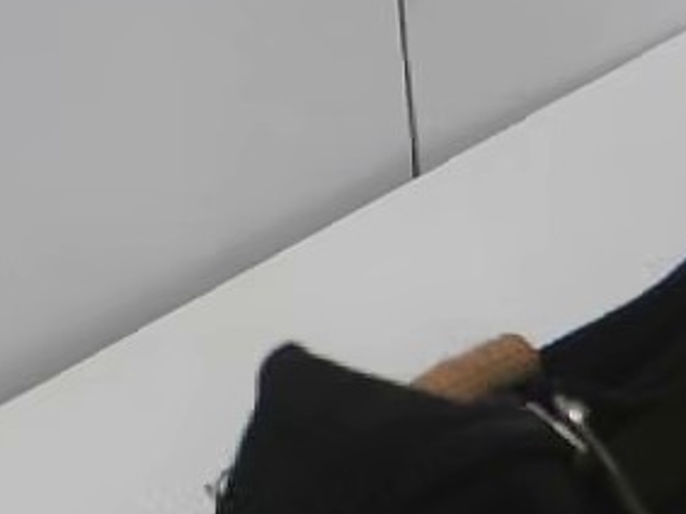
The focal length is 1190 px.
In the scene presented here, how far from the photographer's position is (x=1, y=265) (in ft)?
1.562

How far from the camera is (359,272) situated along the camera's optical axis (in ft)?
1.744

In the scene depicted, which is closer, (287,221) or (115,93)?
(115,93)

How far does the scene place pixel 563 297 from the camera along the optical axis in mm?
500

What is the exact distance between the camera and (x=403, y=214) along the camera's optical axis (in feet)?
1.858

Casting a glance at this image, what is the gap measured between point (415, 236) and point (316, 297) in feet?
0.194

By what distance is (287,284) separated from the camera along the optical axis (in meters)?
0.530

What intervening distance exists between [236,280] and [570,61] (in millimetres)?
229

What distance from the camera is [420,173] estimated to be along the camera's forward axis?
613 mm

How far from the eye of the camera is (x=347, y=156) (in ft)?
1.892

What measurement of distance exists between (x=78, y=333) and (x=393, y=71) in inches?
7.60

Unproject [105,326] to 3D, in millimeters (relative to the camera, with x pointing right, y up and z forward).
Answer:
(-105, -30, 522)

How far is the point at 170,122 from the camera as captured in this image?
503 mm

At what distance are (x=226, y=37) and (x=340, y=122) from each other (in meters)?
0.082

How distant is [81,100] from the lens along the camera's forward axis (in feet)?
1.546

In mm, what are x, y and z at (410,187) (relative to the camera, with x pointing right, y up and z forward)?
(32, 33, 585)

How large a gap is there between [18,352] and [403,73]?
225 mm

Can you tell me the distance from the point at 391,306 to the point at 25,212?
157mm

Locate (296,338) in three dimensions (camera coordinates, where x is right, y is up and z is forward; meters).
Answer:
(-0.019, -0.034, 0.498)
